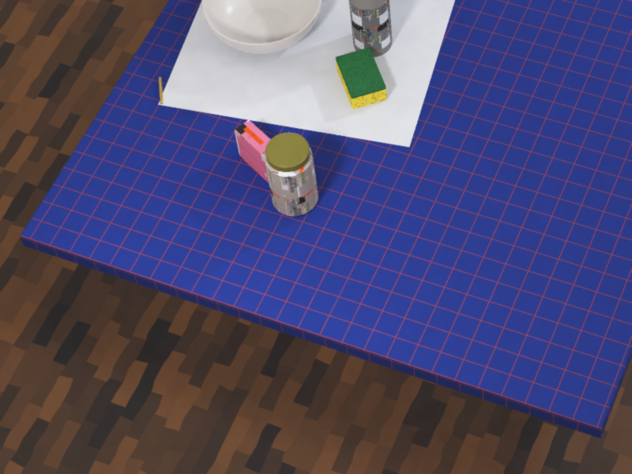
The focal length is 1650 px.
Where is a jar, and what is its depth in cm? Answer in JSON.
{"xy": [291, 174], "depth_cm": 241.6}
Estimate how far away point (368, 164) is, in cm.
254.9
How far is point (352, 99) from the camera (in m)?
2.593
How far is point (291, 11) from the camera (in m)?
2.736
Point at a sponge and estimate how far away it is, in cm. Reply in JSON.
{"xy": [361, 78], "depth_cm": 260.5}
